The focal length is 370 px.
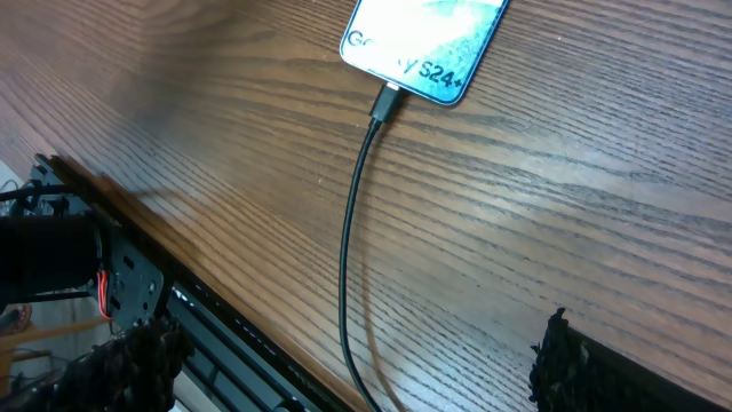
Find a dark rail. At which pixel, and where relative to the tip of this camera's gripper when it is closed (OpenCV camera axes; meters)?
(172, 302), offset (-0.150, 0.043, 0.196)

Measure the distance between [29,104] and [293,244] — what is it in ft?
1.368

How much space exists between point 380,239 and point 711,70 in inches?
7.08

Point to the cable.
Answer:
[343, 286]

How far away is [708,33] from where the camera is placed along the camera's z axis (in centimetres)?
16.4

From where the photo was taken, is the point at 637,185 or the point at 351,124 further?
the point at 351,124

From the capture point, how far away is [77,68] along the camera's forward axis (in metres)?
0.393

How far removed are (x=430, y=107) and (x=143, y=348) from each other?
18.8 cm

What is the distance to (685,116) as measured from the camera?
16.7 cm

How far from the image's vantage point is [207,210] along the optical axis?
0.302 m

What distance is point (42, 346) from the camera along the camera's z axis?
175.8cm

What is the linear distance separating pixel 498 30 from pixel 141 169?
0.319 m

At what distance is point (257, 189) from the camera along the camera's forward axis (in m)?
0.279

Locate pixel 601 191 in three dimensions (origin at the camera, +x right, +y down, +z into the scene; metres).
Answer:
(0.118, -0.006, 0.182)

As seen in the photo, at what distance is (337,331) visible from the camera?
9.70 inches

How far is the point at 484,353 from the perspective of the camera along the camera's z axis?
20.6 cm

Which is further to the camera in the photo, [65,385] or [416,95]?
[416,95]

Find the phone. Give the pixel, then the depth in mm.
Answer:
[428, 40], 215 mm

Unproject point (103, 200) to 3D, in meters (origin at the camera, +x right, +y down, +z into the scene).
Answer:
(-0.248, -0.003, 0.351)

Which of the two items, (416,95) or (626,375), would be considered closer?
(626,375)
